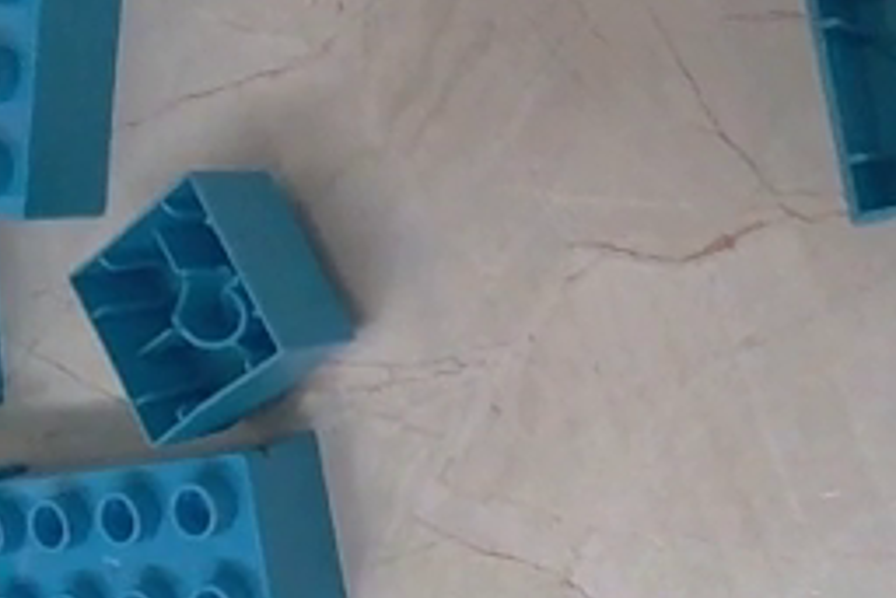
To place the blue square brick at pixel (211, 302) at the horizontal centre of the image, should we move it left or right? Answer: right
Quick check: is the blue square brick at pixel (211, 302) less than 2 centimeters wide? (Y/N) Answer: N
